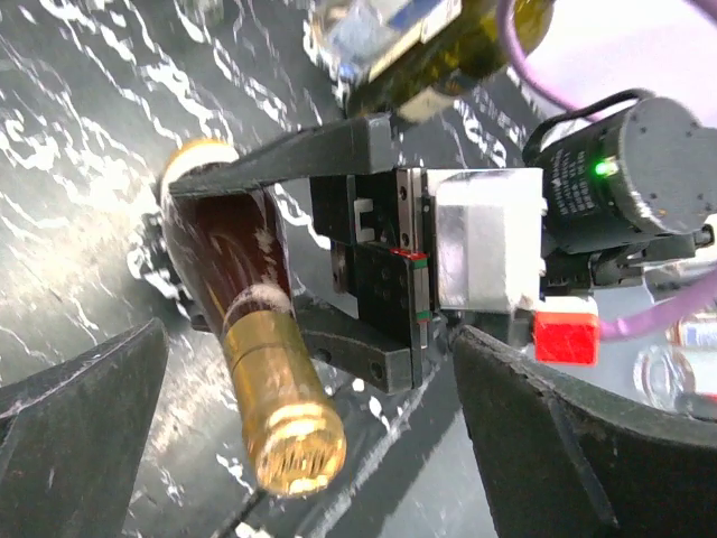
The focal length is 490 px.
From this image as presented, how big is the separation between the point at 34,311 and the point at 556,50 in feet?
2.250

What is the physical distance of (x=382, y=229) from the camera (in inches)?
8.94

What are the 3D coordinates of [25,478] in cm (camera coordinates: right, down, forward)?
(-5.3, 3.3, 7.1)

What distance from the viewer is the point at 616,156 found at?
0.194m

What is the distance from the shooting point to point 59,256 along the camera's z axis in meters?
0.351

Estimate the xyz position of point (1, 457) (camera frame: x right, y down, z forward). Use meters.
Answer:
(-0.052, 0.028, 0.065)

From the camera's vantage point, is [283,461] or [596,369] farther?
[596,369]

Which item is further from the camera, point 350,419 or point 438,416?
point 438,416

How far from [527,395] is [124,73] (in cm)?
42.5

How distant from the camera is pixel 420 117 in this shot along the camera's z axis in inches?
18.54

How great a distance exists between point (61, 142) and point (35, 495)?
0.369 metres

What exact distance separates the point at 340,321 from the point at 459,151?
418 mm

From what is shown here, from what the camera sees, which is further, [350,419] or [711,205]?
[350,419]

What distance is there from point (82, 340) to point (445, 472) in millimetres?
379

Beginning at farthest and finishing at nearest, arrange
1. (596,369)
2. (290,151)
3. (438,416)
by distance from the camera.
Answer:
(596,369)
(438,416)
(290,151)

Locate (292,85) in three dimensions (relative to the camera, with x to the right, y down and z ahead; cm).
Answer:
(-6.7, -18.5, 48.6)

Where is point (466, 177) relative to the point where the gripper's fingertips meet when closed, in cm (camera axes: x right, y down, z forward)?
(5.1, -4.9, 1.2)

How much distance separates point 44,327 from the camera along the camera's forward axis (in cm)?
33.8

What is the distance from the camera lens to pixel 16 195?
34.1cm

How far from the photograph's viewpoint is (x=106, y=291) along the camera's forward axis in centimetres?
36.6

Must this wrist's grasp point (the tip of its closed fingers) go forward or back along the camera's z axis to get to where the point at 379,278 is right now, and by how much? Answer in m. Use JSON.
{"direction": "forward", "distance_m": 0.073}

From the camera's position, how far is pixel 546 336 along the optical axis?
0.516 ft

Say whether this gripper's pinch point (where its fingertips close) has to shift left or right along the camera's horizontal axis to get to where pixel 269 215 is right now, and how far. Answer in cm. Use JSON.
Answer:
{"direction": "left", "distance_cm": 2.6}

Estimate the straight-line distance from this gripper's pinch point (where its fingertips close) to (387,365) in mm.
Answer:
68

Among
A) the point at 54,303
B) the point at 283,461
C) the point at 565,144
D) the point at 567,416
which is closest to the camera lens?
the point at 567,416

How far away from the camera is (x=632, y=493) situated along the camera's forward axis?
67mm

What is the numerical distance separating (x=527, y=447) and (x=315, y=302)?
175 mm
